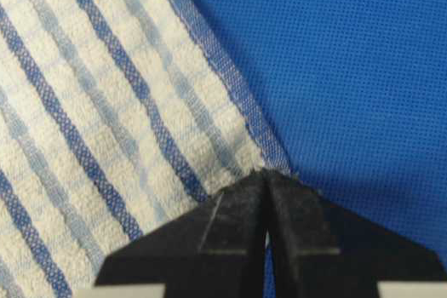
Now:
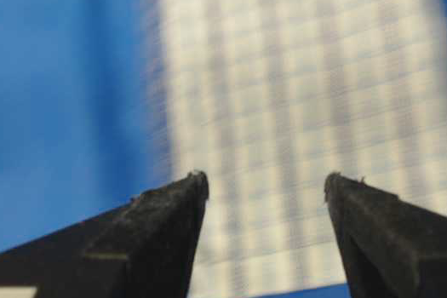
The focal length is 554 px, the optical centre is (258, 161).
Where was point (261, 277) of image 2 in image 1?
out of view
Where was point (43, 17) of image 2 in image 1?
out of view
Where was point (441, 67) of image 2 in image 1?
out of view
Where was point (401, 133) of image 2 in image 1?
out of view
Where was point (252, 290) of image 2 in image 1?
out of view
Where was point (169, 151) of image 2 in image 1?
out of view
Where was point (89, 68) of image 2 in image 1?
out of view
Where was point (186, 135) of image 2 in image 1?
out of view
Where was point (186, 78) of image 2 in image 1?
out of view
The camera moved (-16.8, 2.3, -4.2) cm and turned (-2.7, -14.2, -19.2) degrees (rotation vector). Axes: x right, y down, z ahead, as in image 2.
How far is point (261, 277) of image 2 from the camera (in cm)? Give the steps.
Match in image 1: out of view, so can't triangulate
Depth by eye ≈ 24.7 cm
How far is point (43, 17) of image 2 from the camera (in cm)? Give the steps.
Match in image 1: out of view, so can't triangulate
Depth by eye ≈ 29.3 cm
